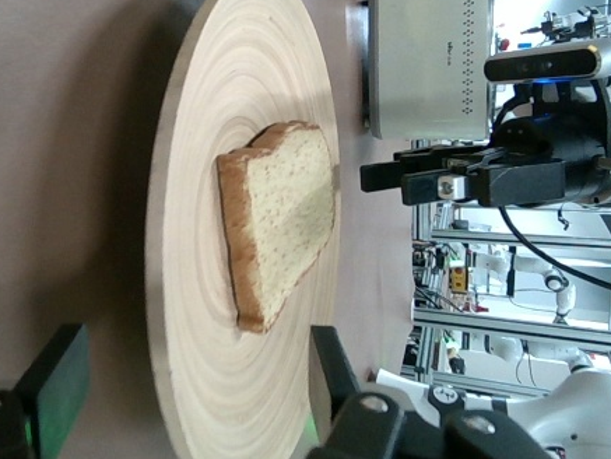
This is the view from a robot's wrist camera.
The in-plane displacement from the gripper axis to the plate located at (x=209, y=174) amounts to 2 millimetres to the left and 44 millimetres up.
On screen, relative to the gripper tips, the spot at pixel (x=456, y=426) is lower.
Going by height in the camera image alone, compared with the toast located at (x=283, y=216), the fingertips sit lower.
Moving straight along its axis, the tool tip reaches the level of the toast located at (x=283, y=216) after 201 millimetres.
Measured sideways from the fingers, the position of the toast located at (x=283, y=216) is 45 millimetres to the right.
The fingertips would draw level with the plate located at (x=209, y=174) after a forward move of 150 millimetres.
